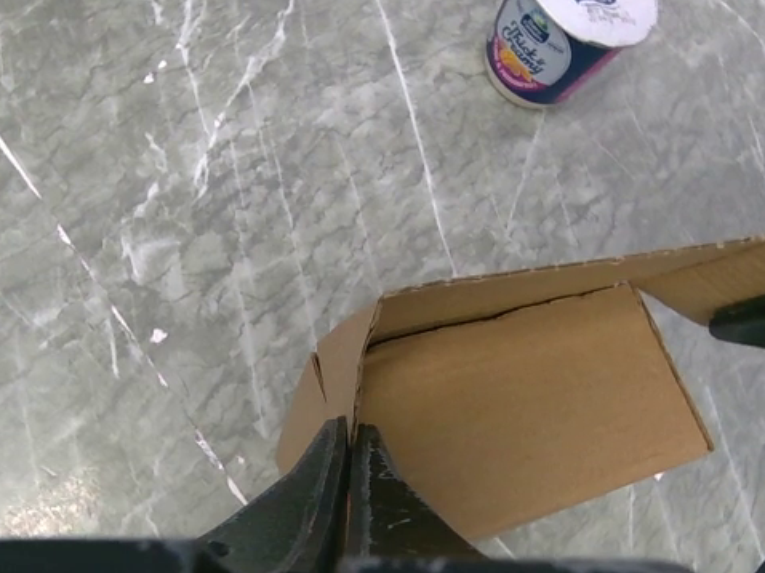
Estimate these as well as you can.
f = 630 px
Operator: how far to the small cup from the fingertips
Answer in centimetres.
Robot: 22.9 cm
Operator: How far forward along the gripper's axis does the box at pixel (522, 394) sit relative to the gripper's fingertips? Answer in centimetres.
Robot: 2.4 cm
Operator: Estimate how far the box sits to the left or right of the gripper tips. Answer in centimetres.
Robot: 4.5 cm right
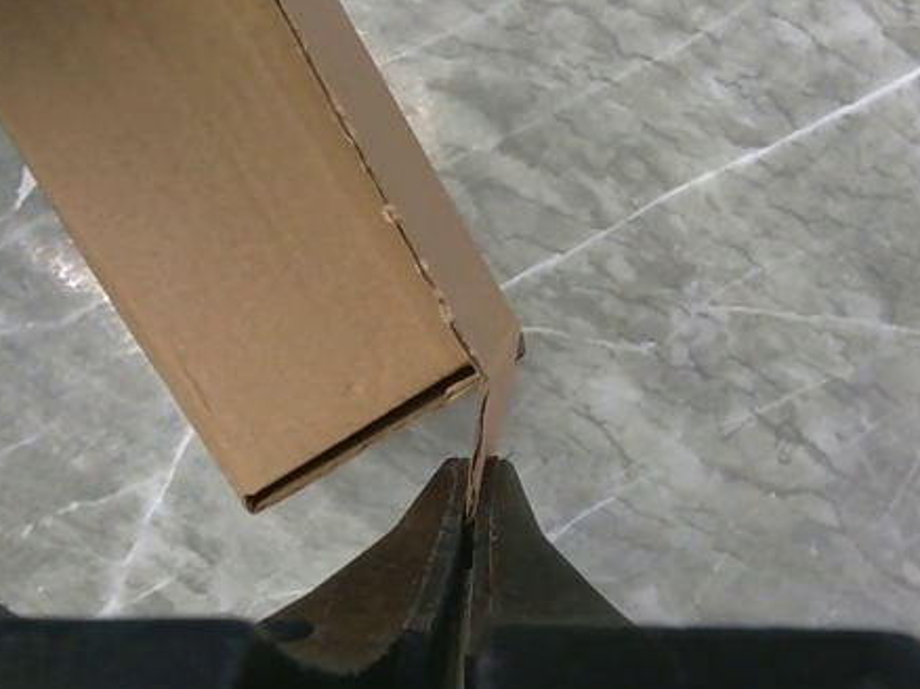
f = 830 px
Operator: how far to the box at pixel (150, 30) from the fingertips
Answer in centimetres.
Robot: 9.6 cm
